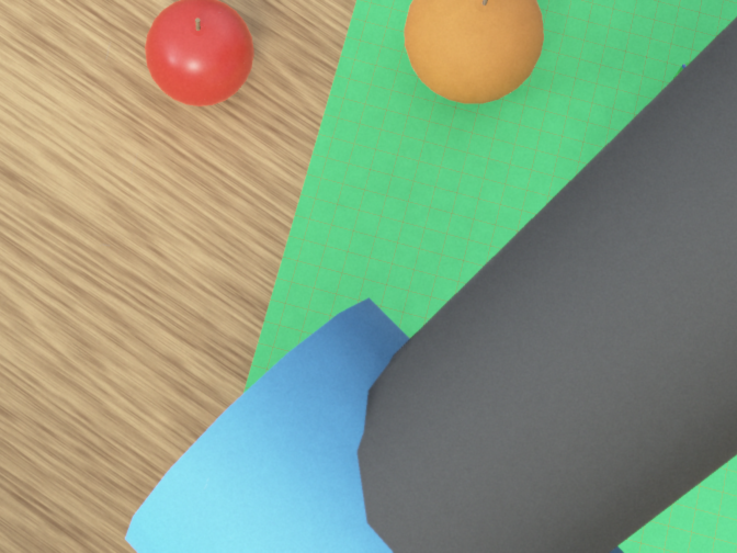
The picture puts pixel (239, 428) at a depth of 26 cm.
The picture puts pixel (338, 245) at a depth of 78 cm.
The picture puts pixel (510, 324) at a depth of 24 cm.
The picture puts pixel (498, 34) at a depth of 75 cm.
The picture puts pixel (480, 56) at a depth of 75 cm.
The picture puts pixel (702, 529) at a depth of 75 cm.
